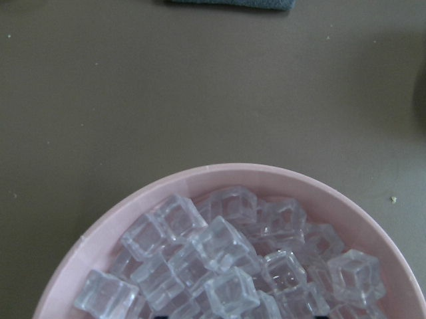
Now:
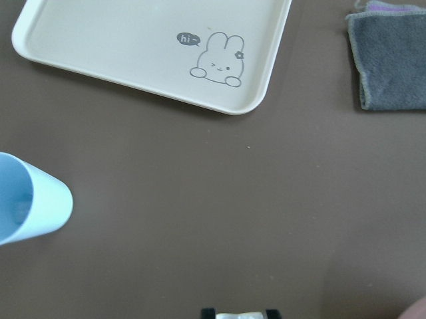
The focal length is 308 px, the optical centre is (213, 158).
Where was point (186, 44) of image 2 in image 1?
out of view
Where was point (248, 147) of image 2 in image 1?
[9, 35]
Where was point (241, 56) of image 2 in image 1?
out of view
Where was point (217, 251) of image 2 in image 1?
out of view
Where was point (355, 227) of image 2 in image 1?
[134, 137]
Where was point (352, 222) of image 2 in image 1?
[131, 131]
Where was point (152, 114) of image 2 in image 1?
out of view
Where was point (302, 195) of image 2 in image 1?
[72, 97]
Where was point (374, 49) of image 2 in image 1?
out of view
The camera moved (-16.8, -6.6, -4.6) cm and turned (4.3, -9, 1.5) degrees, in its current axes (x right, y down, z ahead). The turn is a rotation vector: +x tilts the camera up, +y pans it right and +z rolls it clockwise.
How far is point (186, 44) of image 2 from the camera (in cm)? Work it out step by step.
Same point in image 1: out of view, so can't triangulate
Depth ≈ 36.2 cm
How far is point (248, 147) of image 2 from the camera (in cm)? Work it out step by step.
Same point in image 1: (9, 35)
Lens distortion: small
Corrected for the turn = (9, 35) rotated by (-4.3, 9, -1.5) degrees = (74, 74)
Parallax in x = 74 − 248 = -174 px
Pixels from centre = 74 − 213 = -139 px
Depth = (focal length × move right − pixels from centre × move ahead) / parallax = (308 × (-16.8) − (-139) × (-4.6)) / (-174) = (-5174.4 − 639.4) / (-174) = -5813.8 / (-174) = 33.4 cm
